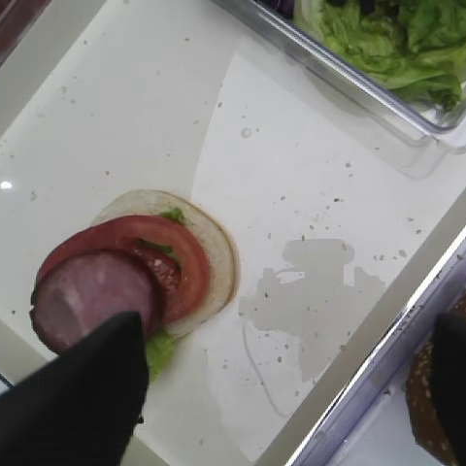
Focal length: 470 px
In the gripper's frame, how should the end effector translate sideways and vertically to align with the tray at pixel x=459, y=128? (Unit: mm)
In the gripper's frame, pointing the fingers straight at the tray at pixel x=459, y=128 calls for a shift of 76 mm to the right and 34 mm up.
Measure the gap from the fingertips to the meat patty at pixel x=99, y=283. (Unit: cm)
14.2 cm from the fingertips.
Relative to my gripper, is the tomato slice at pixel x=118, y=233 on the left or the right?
Should be left.
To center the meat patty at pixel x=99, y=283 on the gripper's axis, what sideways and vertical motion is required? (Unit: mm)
To line the gripper up with the meat patty at pixel x=99, y=283 in its own frame, it should move 90 mm to the left and 39 mm down.
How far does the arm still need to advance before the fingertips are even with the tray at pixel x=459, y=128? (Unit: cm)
Close to 11.2 cm.
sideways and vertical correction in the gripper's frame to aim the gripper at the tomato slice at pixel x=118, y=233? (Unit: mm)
In the gripper's frame, pointing the fingers straight at the tomato slice at pixel x=118, y=233 calls for a shift of 86 mm to the left and 22 mm down.
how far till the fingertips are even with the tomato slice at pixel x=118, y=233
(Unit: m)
The tomato slice at pixel x=118, y=233: 0.125 m.
